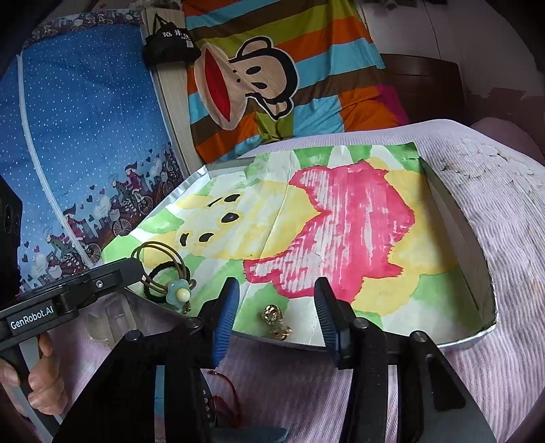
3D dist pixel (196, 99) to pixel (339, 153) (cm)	127
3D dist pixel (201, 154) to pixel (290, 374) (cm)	139
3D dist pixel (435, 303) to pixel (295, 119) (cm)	115
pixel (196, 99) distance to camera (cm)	111
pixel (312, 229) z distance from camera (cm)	21
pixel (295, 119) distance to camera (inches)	41
